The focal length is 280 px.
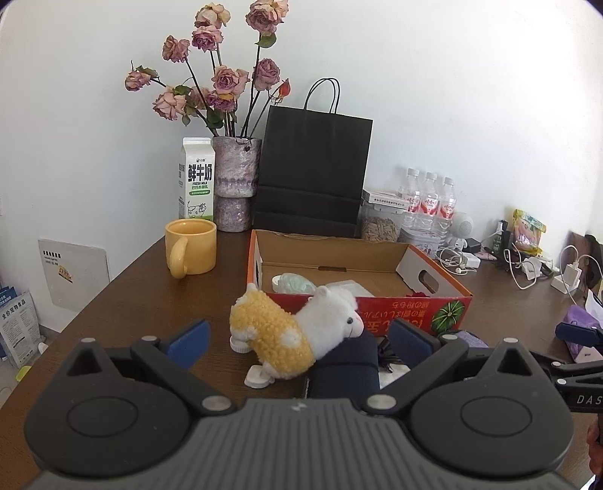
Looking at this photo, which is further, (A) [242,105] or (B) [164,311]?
(A) [242,105]

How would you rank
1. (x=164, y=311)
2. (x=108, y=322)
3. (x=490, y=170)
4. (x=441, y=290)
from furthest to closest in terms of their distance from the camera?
(x=490, y=170)
(x=441, y=290)
(x=164, y=311)
(x=108, y=322)

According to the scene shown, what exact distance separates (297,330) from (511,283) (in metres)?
0.698

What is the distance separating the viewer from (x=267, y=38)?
1.398ft

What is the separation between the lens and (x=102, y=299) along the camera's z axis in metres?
0.354

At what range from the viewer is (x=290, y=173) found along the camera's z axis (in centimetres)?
66.0

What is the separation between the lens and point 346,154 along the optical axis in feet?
2.098

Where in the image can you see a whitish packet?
(352,287)

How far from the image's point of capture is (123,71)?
2.044 feet

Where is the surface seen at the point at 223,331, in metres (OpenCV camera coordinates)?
(-0.100, 0.104, 0.349)

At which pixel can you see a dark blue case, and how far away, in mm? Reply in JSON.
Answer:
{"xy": [345, 371], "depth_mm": 260}

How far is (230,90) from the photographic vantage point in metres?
0.498

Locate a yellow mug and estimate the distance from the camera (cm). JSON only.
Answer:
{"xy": [191, 247], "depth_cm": 45.1}

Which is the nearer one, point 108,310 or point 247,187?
point 108,310

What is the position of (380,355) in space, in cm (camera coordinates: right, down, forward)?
(9.5, 12.2, 30.8)

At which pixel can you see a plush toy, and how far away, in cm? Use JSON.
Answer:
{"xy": [294, 332], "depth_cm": 26.6}

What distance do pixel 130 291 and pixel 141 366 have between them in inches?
15.10

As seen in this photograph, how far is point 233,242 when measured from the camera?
0.649 m

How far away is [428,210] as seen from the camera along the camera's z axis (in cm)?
74.9

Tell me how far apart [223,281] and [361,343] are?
0.270 metres

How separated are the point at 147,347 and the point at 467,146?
941 millimetres
